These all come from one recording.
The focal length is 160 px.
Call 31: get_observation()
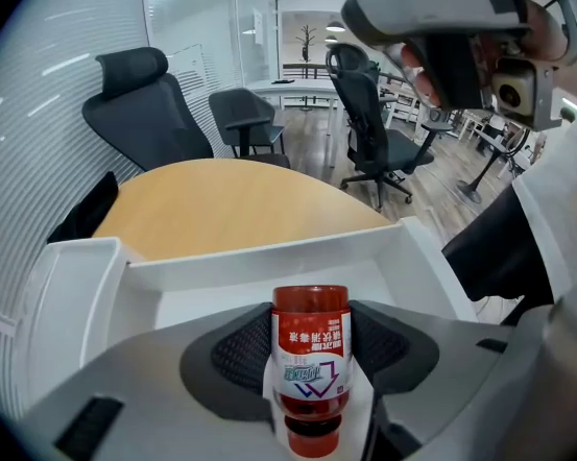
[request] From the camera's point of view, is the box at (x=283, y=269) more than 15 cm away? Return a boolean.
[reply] false
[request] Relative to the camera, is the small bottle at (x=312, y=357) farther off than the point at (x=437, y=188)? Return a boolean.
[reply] false
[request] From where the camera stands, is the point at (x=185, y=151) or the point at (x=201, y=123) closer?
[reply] the point at (x=185, y=151)
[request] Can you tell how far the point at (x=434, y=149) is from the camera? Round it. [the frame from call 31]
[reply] roughly 182 cm
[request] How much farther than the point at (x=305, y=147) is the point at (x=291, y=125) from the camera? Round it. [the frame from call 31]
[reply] roughly 47 cm
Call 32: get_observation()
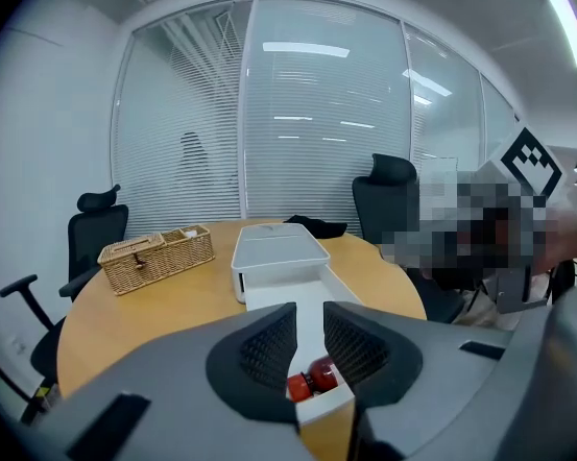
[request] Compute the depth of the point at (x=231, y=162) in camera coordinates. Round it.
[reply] roughly 82 cm
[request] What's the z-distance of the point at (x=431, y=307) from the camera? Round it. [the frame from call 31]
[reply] roughly 7 cm
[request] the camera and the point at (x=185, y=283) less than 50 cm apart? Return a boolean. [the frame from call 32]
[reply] true
